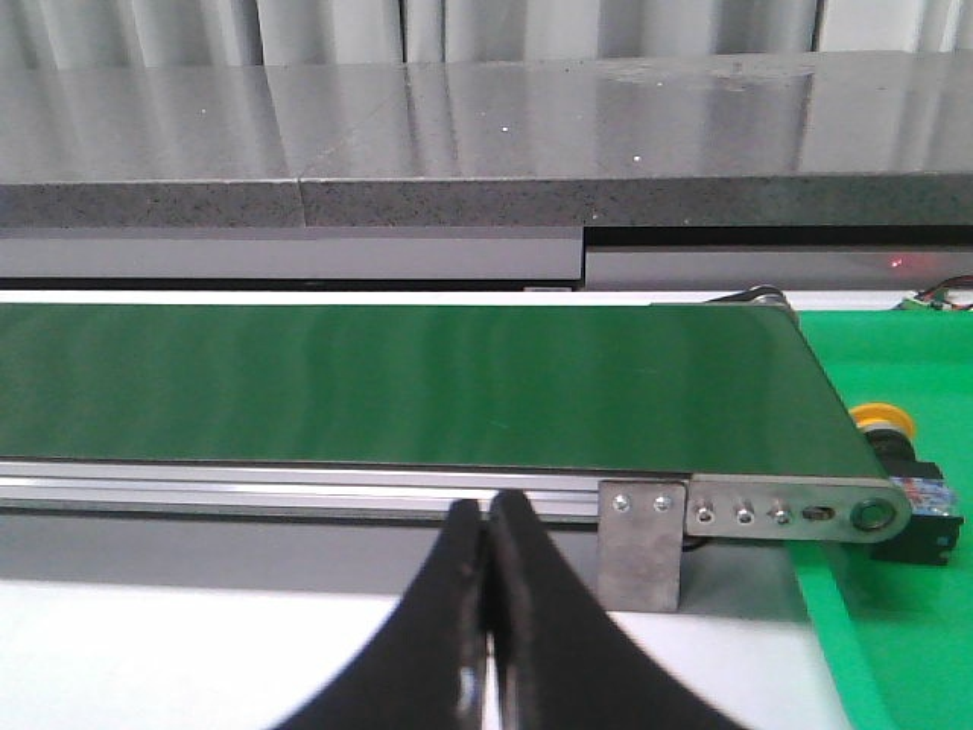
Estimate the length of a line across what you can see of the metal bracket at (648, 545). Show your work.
True span ≈ 3.3 cm
Edges: (597, 544), (681, 547)
Span in the image = √((681 - 597)² + (547 - 544)²) = 84 px
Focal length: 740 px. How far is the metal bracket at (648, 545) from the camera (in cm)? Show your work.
Distance from the camera = focal length × true span / span in the image = 740 × 3.3 / 84 = 29.1 cm
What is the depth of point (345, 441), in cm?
31.8
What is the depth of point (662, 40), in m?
1.001
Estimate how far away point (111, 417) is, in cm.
34.4
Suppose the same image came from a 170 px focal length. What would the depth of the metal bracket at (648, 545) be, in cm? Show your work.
Distance from the camera = focal length × true span / span in the image = 170 × 3.3 / 84 = 6.7 cm
